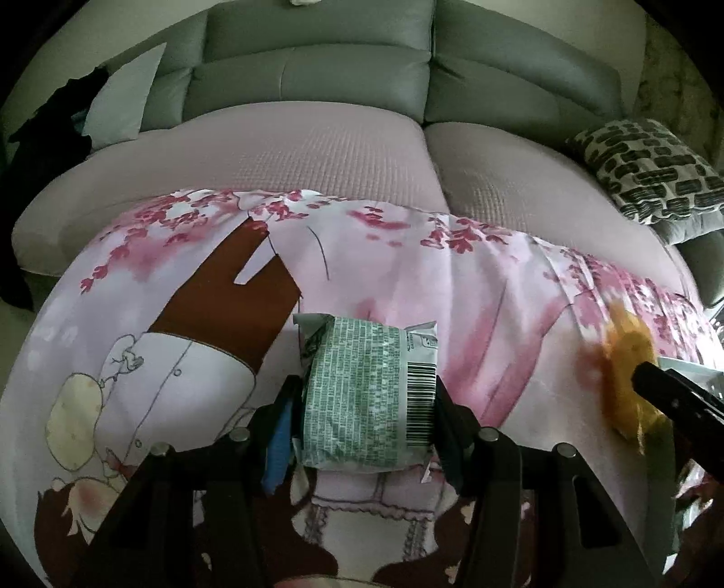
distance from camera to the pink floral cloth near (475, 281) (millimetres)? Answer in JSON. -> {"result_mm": 181}
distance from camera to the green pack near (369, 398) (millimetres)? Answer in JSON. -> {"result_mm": 96}
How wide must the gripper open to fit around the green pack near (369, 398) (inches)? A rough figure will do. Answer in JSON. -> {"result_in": 2}
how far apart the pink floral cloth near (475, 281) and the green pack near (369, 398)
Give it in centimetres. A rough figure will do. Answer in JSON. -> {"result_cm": 13}
